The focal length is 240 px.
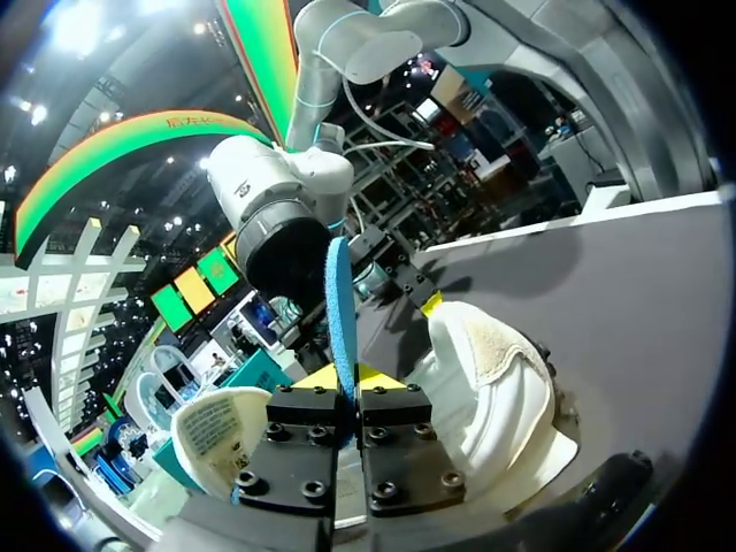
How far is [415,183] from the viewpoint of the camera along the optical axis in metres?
2.417

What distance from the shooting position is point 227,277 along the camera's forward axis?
615.1 cm

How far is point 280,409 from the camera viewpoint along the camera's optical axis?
0.215ft

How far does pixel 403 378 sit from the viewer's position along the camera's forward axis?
11.78 inches

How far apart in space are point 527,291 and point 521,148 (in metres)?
2.281

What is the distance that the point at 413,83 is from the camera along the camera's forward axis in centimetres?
467.2

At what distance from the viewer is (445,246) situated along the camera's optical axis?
75.0cm

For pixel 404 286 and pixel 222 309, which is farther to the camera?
pixel 222 309

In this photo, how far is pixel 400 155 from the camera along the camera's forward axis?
2.254m

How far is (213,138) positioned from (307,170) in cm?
539.0

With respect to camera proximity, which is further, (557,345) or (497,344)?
(557,345)

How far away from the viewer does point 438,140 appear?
7.594ft

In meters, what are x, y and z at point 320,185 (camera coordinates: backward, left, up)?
(-0.318, 0.053, 0.122)

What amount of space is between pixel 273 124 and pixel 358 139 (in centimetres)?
383.9

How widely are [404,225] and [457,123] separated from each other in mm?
3612

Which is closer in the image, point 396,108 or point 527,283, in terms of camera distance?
point 527,283

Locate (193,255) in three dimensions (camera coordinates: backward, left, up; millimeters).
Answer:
(-6084, 4948, 558)

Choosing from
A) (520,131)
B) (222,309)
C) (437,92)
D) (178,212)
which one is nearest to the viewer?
(520,131)

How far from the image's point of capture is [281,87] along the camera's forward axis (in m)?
3.847

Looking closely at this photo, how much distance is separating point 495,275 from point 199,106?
567.4 centimetres

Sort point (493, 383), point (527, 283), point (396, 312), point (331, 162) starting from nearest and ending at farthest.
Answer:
point (493, 383)
point (527, 283)
point (331, 162)
point (396, 312)

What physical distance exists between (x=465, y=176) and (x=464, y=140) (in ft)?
7.100

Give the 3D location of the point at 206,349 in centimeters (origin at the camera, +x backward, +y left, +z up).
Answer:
(-538.2, 408.0, -199.4)
